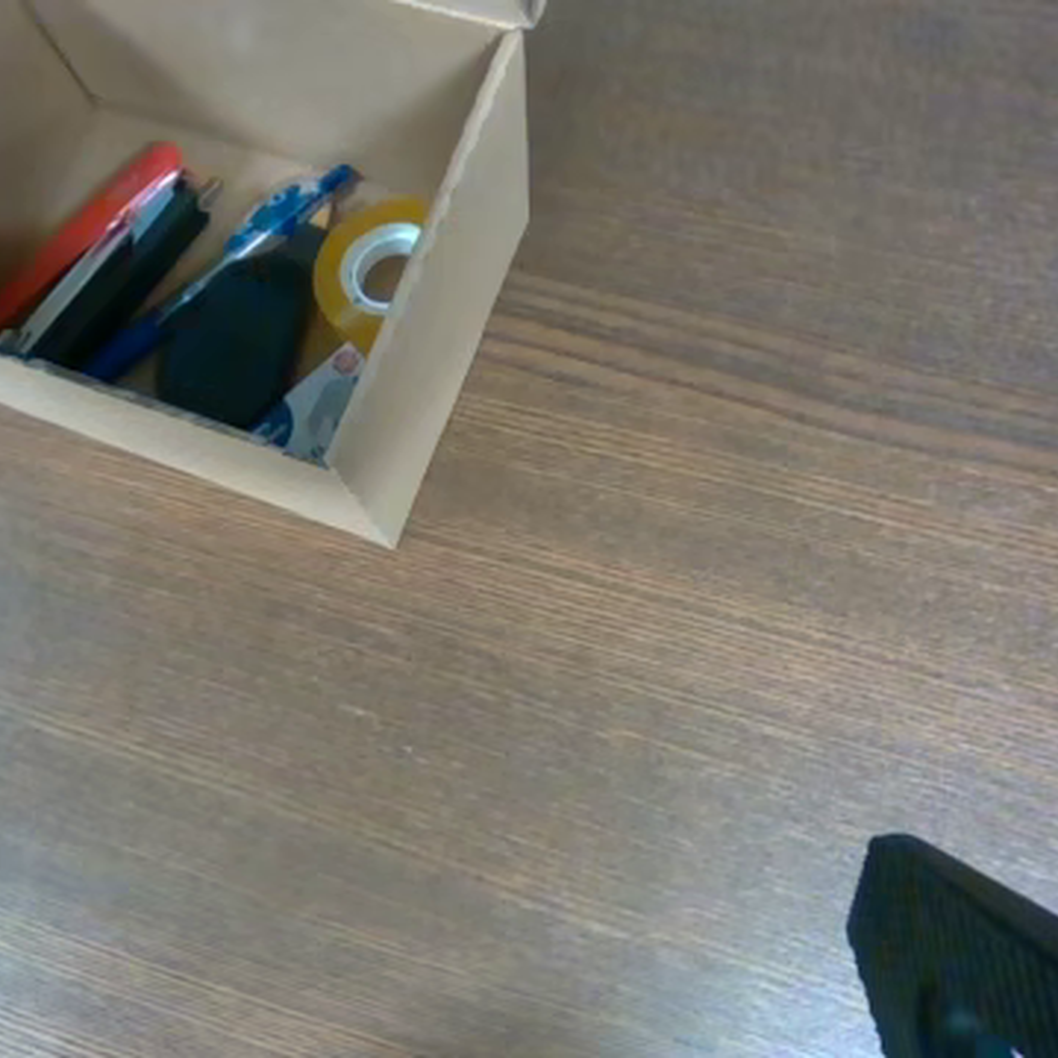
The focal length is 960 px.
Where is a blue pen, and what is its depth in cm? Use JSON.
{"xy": [277, 218], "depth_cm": 35.5}
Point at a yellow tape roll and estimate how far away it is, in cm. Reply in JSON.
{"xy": [374, 236], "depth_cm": 34.1}
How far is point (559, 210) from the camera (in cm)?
35.4
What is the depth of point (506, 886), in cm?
30.7
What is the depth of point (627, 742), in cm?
31.1
